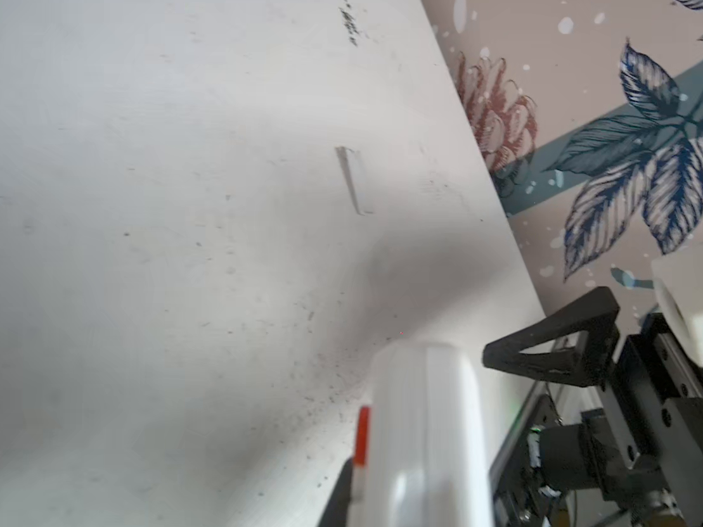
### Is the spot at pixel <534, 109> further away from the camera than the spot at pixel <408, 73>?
yes

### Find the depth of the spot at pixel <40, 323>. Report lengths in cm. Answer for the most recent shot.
20.8

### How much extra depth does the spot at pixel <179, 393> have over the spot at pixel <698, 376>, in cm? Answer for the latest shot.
5.3

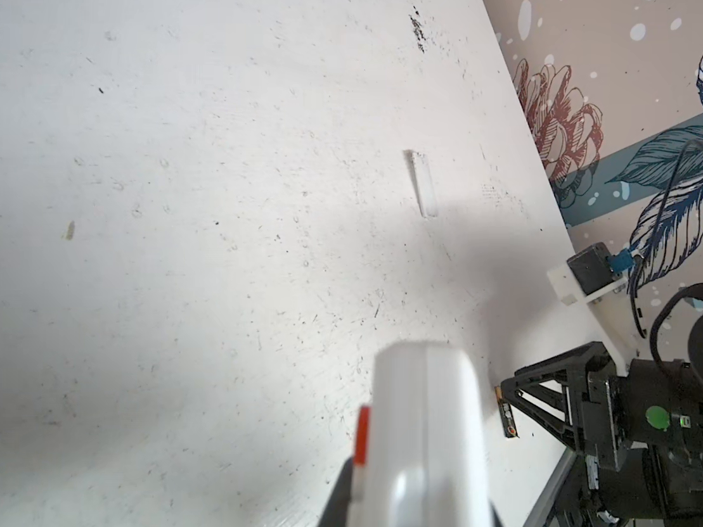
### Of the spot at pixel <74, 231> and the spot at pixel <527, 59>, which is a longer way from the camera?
spot at pixel <527, 59>

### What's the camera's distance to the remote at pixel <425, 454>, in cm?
6.1

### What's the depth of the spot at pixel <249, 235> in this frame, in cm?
26.6

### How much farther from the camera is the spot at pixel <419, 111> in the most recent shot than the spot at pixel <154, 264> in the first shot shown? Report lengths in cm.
19.7

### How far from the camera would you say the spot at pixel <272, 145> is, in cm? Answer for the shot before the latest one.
34.5

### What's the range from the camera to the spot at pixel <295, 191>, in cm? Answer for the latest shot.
29.9

